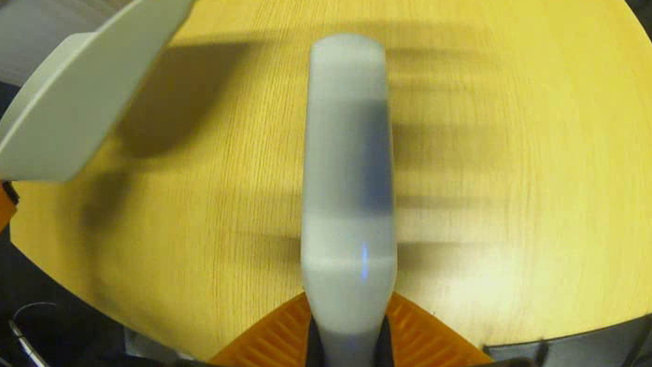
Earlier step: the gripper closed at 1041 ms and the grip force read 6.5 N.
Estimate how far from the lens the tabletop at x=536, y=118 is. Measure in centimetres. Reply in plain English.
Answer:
Approximately 16 cm.
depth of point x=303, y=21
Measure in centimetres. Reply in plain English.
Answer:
Point x=303, y=21 sits about 20 cm away.
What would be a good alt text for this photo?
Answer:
A robot gripper holds a long pale object over a wooden table, with a white object at the left.
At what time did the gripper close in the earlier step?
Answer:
The gripper closed at 1041 ms.
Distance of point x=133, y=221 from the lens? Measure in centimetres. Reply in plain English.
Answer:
It's about 22 cm away.
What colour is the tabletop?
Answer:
The tabletop is a yellowish wood colour.
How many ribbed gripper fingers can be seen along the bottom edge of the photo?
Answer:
Two ribbed fingers
